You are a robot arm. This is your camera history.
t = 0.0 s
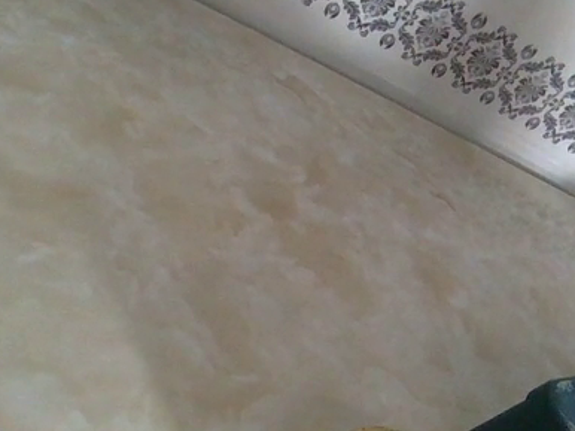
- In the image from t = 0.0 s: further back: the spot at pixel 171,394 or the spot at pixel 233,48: the spot at pixel 233,48
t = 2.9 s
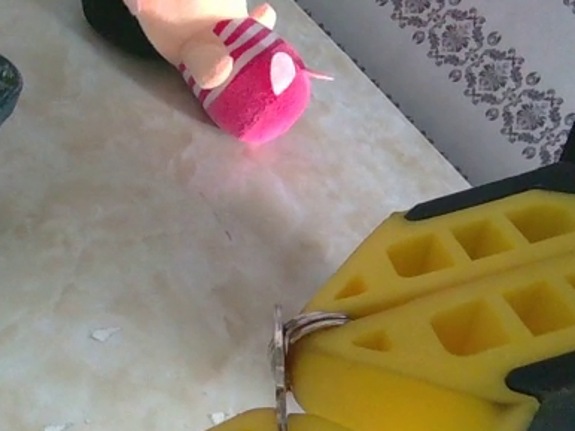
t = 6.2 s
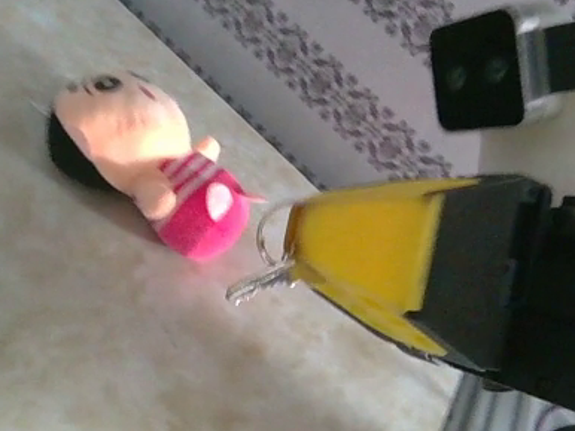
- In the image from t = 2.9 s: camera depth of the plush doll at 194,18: 38.1 centimetres
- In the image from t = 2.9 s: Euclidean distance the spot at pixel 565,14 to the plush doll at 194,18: 40.3 centimetres
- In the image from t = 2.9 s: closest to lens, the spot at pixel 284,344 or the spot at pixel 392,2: the spot at pixel 284,344
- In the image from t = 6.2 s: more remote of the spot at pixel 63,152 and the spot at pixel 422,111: the spot at pixel 422,111
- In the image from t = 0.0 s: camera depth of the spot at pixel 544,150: 62.3 centimetres
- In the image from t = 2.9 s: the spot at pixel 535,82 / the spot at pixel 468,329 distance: 59.7 centimetres
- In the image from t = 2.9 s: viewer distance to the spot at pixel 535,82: 62.6 centimetres
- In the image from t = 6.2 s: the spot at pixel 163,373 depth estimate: 40.4 centimetres
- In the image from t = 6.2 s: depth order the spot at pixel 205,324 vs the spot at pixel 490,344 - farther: the spot at pixel 205,324
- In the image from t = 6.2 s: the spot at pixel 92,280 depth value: 42.3 centimetres
